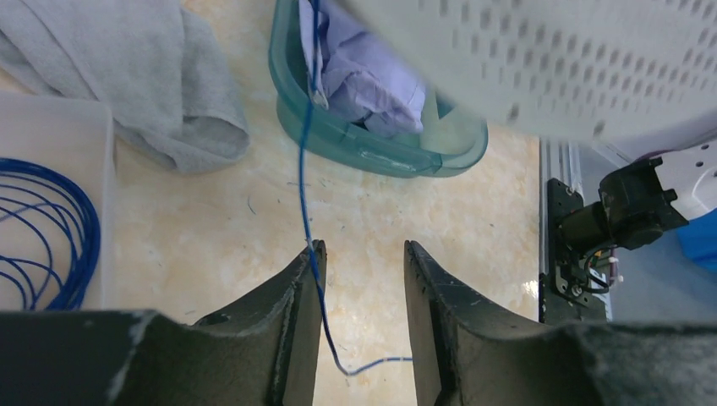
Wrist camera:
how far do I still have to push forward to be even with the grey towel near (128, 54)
~20.1 centimeters
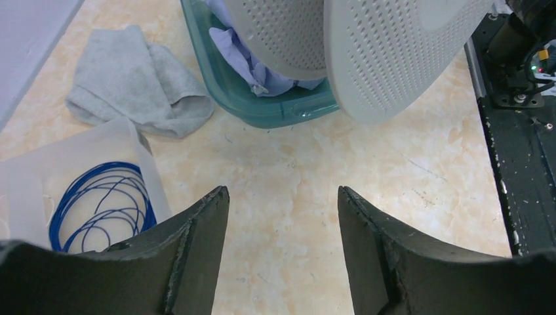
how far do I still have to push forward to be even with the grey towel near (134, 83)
~25.3 centimeters
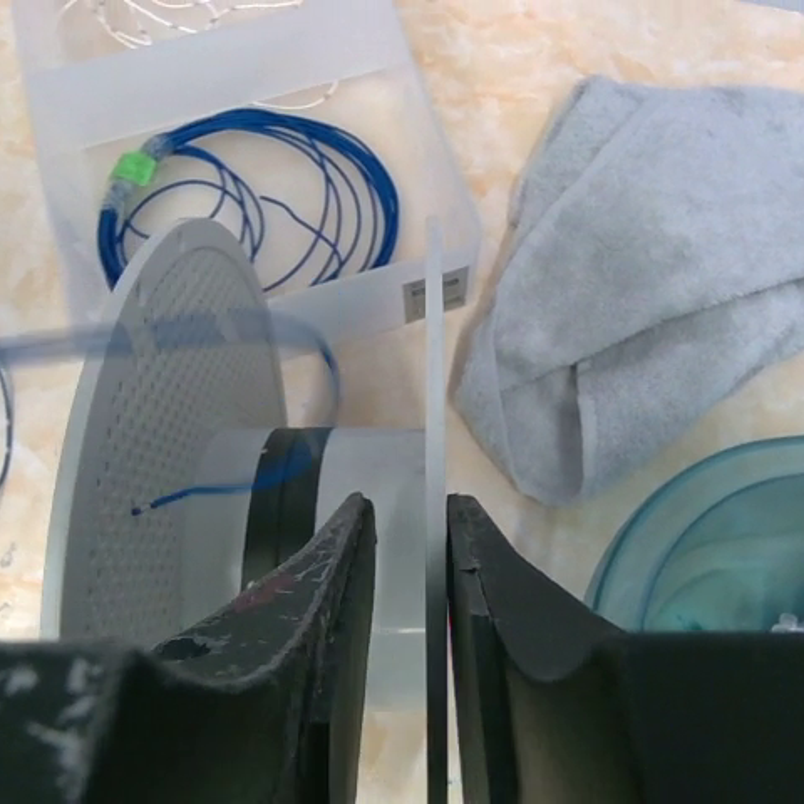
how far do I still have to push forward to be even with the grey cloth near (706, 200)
~19.5 centimeters
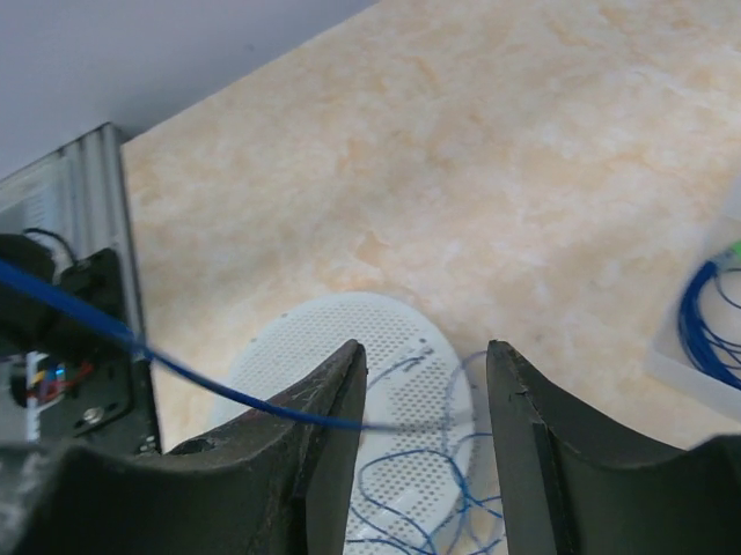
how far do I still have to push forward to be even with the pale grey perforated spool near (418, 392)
~7.9 centimeters
